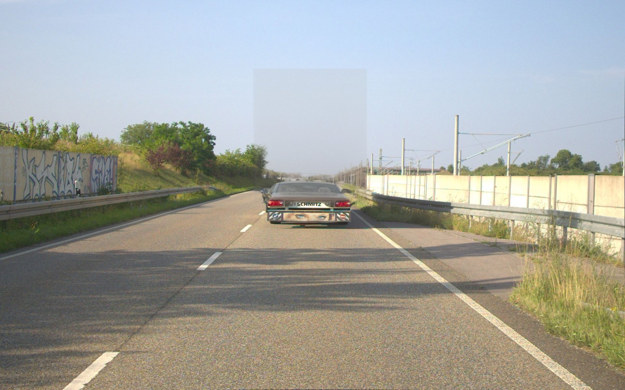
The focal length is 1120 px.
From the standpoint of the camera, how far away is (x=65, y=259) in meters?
18.6

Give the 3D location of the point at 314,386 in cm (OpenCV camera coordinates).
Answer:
(3, 138, 789)

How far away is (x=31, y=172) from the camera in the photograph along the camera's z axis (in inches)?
1350

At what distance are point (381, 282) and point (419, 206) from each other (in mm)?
23255

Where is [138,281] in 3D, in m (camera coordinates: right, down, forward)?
(-2.29, 1.21, 14.91)

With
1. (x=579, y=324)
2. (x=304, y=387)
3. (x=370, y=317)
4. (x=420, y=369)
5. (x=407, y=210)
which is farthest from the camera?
(x=407, y=210)

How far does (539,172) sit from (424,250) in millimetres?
36085

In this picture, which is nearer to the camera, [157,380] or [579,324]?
[157,380]

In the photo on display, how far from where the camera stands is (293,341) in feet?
32.4

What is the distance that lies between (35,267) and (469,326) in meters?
8.50

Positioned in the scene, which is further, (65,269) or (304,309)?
(65,269)

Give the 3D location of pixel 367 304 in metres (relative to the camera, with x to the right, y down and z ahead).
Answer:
(0.64, 1.28, 12.62)

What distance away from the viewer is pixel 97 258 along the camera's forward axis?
61.3 feet

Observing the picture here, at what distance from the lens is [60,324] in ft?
35.8

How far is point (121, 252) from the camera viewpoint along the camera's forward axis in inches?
796

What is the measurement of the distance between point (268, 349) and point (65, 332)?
212 cm

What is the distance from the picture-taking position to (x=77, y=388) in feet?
25.3

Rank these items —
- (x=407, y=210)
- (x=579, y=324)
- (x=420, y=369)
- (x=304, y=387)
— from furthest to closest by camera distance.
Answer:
(x=407, y=210) → (x=579, y=324) → (x=420, y=369) → (x=304, y=387)

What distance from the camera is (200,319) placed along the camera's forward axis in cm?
1127

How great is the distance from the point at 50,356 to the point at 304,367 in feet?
6.90

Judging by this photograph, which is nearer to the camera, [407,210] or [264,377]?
[264,377]

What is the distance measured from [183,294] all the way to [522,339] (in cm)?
483

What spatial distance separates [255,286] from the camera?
47.6 feet
